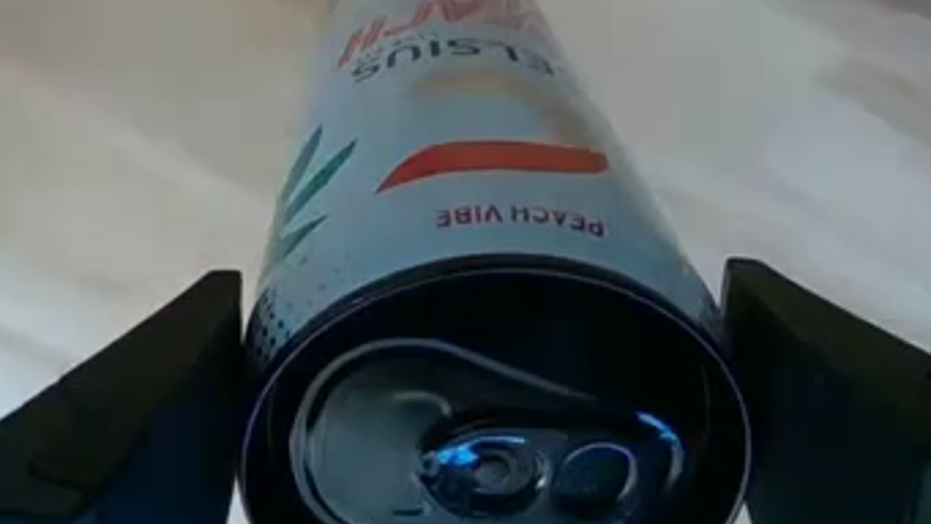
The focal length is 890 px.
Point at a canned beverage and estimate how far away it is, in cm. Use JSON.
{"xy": [495, 459], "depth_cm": 8.9}
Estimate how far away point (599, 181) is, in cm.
9.7
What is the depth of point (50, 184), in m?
0.29
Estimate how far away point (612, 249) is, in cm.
8.5
